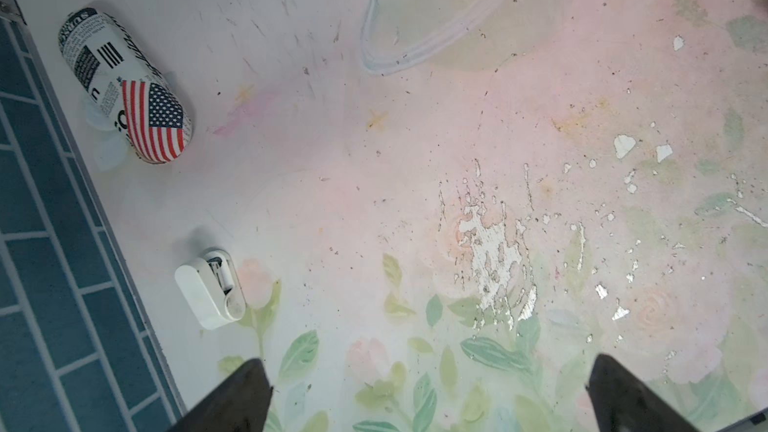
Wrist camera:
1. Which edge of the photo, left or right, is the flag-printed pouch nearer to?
Left
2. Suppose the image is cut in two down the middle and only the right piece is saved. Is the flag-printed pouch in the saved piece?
No
